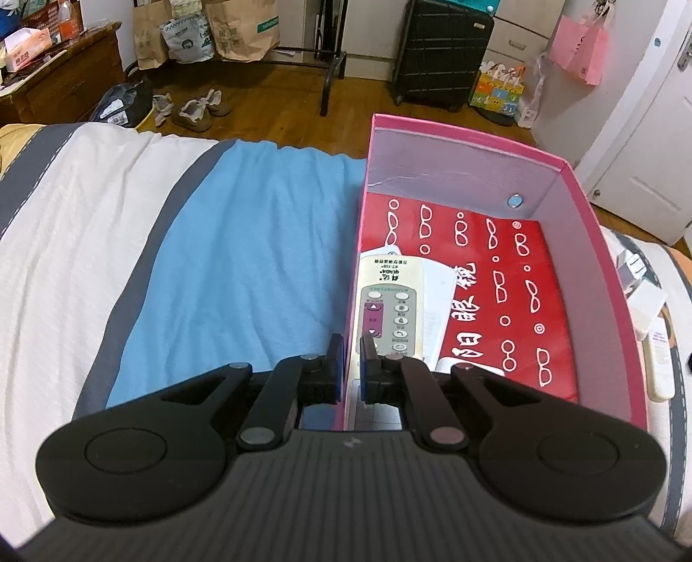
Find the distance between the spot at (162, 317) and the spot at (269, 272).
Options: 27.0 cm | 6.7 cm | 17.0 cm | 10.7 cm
10.7 cm
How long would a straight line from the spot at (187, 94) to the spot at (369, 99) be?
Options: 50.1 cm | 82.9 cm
82.9 cm
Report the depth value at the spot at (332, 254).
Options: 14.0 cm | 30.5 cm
30.5 cm
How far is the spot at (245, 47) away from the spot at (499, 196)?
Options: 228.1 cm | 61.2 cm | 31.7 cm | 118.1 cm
118.1 cm
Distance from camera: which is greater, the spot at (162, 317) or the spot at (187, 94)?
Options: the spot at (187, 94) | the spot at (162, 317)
the spot at (187, 94)
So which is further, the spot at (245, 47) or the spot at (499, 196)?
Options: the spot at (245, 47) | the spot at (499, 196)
the spot at (245, 47)
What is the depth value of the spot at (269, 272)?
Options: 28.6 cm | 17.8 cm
28.6 cm
